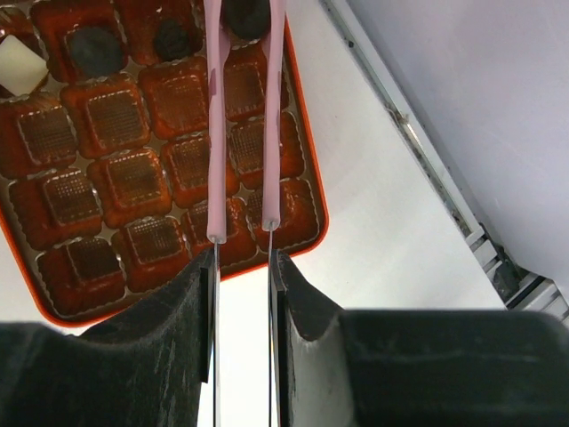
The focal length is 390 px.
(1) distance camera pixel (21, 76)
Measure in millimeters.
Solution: ~197 millimeters
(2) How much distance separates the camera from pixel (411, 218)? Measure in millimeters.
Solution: ~342 millimeters
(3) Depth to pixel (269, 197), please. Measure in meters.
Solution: ~0.151 meters
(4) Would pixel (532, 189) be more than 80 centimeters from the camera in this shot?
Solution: nope
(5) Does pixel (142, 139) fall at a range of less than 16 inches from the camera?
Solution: yep
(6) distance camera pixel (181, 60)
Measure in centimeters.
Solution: ~22.5 centimeters
